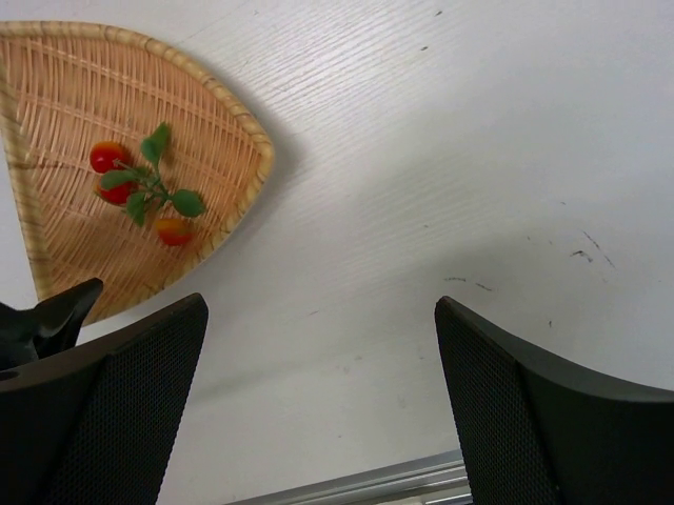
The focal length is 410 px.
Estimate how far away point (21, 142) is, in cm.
31.6
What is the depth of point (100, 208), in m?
0.34
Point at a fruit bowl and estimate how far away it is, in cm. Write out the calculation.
Pixel: (82, 84)
Opposite edges: (136, 34), (136, 303)
Size in pixels = 303 − 34 = 269 px
True size ≈ 19.2 cm
Depth = focal length × true size / size in pixels = 410 × 19.2 / 269 = 29.3 cm
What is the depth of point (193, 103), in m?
0.29
